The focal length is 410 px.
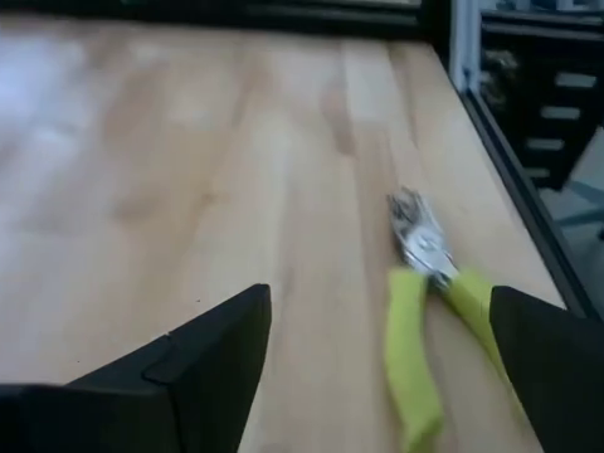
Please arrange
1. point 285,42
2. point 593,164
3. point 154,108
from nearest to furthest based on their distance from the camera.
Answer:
point 154,108 < point 285,42 < point 593,164

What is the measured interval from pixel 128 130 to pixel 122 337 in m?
0.164

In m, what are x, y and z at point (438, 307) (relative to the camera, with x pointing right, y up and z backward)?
(0.062, -0.037, -0.179)

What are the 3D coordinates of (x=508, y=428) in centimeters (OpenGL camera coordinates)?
(7.5, -7.4, -14.0)

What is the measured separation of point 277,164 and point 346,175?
1.72 inches

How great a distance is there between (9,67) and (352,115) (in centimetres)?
27.7

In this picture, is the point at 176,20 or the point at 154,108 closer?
the point at 154,108

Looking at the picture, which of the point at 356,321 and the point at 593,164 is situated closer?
the point at 356,321

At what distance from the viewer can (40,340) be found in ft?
0.555

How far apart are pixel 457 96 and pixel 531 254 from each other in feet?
0.596

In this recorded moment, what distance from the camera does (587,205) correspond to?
128.5 cm

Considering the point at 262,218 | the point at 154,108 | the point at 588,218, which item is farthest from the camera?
the point at 588,218

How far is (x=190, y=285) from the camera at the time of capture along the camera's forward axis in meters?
0.189

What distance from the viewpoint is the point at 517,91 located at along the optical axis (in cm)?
44.4

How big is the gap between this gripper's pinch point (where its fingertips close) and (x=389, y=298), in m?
0.078

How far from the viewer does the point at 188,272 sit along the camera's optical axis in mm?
194

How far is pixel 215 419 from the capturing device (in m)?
0.075

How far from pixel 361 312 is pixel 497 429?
68 mm

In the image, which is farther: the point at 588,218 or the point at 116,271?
the point at 588,218

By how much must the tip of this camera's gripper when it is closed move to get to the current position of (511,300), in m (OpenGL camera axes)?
(0.028, 0.003, 0.016)

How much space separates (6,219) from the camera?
220 mm

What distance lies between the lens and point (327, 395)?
15.0 centimetres

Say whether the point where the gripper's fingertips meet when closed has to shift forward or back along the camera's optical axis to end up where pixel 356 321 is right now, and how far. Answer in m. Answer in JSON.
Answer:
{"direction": "forward", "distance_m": 0.066}

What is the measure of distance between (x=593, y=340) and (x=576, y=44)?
0.470m

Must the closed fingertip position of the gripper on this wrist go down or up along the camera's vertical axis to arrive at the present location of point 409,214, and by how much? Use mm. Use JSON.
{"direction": "up", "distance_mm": 27}

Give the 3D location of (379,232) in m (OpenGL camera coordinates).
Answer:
(0.041, -0.003, -0.214)

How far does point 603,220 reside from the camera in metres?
1.270
